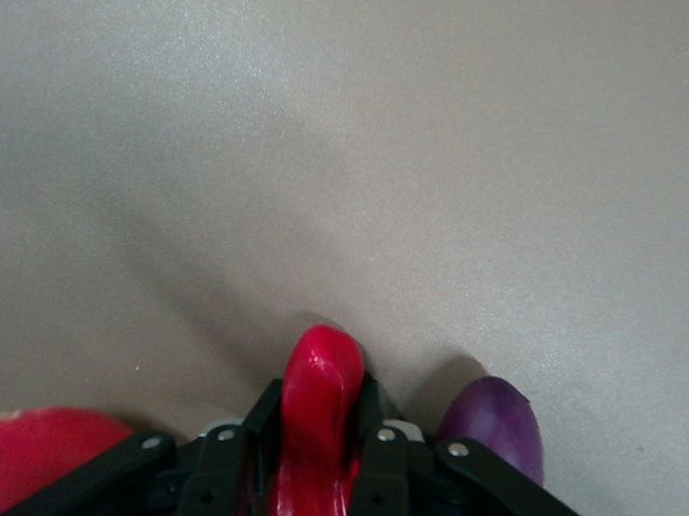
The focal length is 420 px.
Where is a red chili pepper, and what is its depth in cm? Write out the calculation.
Pixel: (324, 373)
Edges: (282, 419), (352, 426)
Size in pixels = √((352 − 282)² + (426 − 419)²) = 70 px
Physical size ≈ 2.2 cm
Depth = focal length × physical size / size in pixels = 420 × 2.2 / 70 = 13.2 cm
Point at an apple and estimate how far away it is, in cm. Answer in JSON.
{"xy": [46, 441], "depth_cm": 12.4}
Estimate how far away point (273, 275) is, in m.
0.150
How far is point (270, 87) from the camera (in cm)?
14.6
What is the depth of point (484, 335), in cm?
15.4
